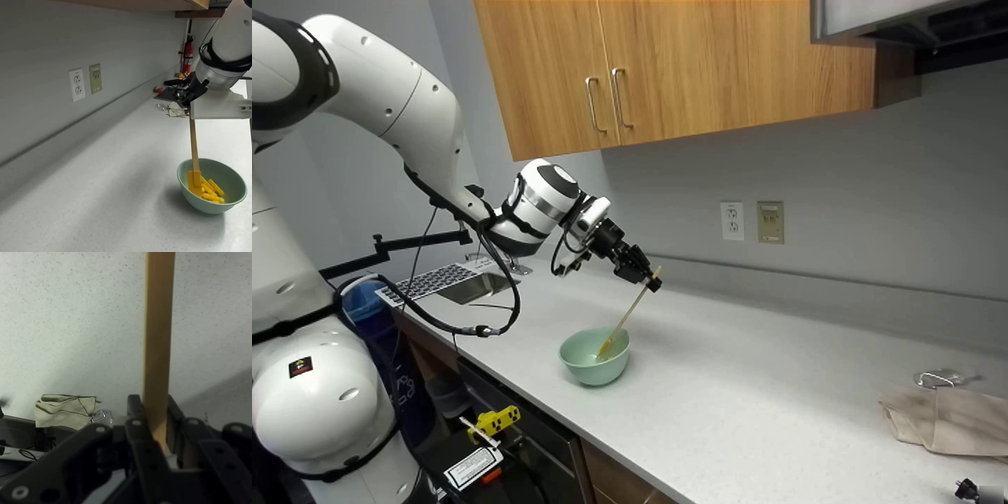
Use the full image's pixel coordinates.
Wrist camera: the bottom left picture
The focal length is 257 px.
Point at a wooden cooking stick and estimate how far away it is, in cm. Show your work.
Position in the image: (157, 332)
Edges: (144, 349), (170, 350)
Apparent size = √((170 - 144)² + (350 - 349)²) = 26 px
Physical size ≈ 1.4 cm
Distance from the camera = focal length × physical size / apparent size = 257 × 1.4 / 26 = 13.8 cm
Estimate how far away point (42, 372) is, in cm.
52.6
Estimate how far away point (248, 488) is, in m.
0.08
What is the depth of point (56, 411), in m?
0.65
